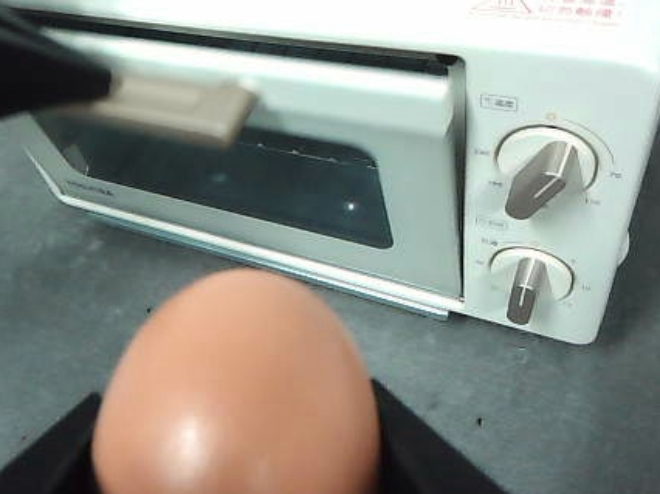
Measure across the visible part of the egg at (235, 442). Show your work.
True span ≈ 3.9 cm
Opposite edges: (93, 442), (378, 442)
Span in pixels = 378 - 93 = 285 px
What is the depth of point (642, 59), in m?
0.224
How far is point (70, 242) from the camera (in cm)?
52.9
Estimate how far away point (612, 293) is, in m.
0.394
